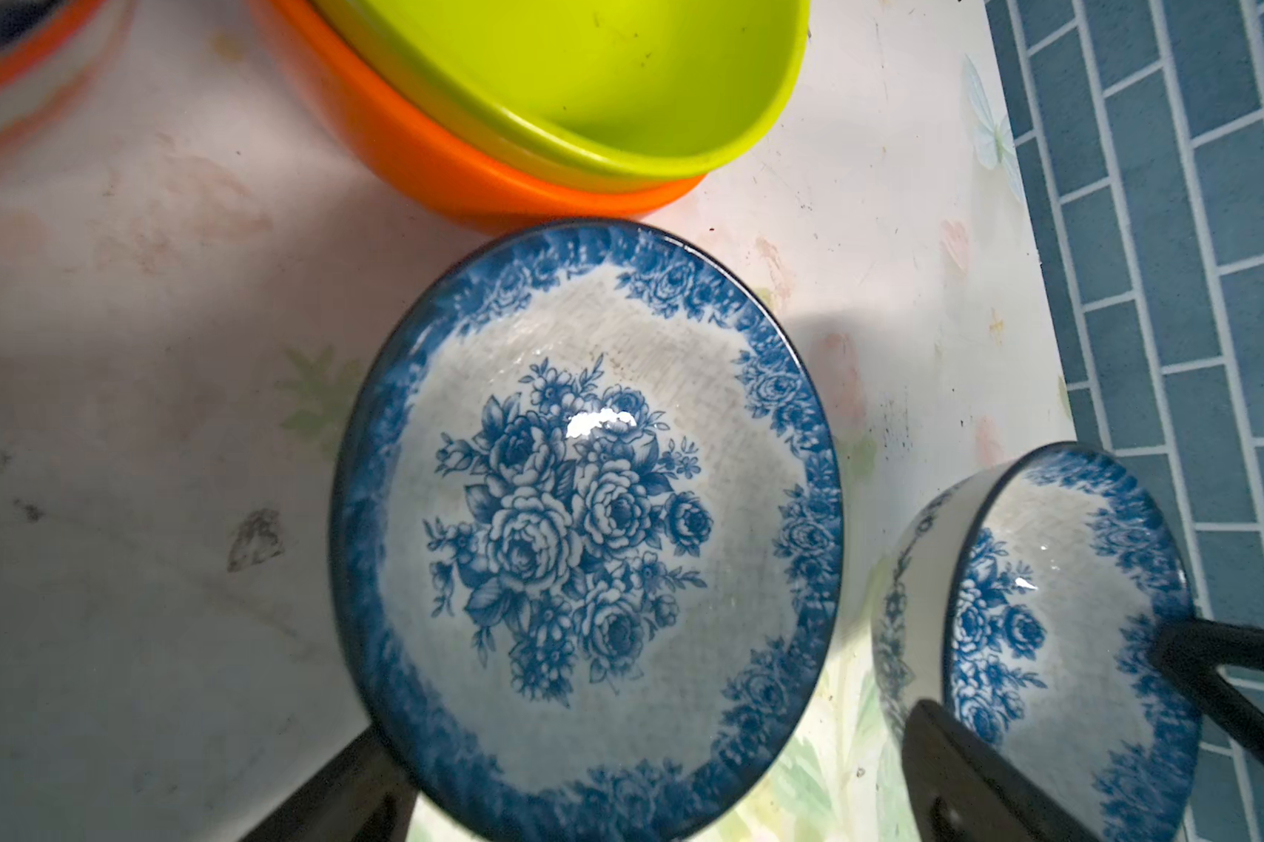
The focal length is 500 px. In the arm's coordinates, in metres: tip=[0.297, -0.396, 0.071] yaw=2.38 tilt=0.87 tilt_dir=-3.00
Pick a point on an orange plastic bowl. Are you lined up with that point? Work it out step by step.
Orange plastic bowl: pixel (427, 154)
Where the gripper would land if lowered straight down: (539, 650)
Offset right in the image ≈ -0.047 m
Offset up in the image ≈ 0.094 m
Image right, in the arm's axes = (cos(yaw), sin(yaw)) = (cos(2.38), sin(2.38)) = (-0.724, 0.690)
Image up, in the arm's axes = (-sin(yaw), cos(yaw)) = (-0.690, -0.724)
Move = offset right × image right + offset up × image up = -0.047 × (-0.724, 0.690) + 0.094 × (-0.690, -0.724) = (-0.031, -0.100) m
New position = tip + move = (0.297, -0.396) + (-0.031, -0.100) = (0.266, -0.496) m
Distance to move = √((-0.031)² + (-0.100)²) = 0.105 m
Lined up (within 0.02 m)? 0.105 ≥ 0.02, so no
